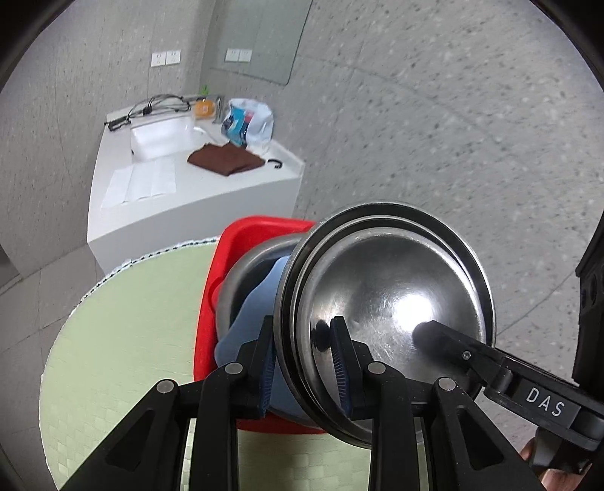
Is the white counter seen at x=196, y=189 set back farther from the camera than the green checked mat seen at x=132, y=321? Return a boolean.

true

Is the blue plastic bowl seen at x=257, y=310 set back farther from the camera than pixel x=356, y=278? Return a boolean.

true

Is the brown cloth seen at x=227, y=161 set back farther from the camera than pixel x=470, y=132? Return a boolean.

true

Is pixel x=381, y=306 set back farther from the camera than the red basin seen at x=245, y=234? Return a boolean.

false

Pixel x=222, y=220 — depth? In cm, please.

61.7 cm

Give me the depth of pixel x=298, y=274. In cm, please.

12.3 cm

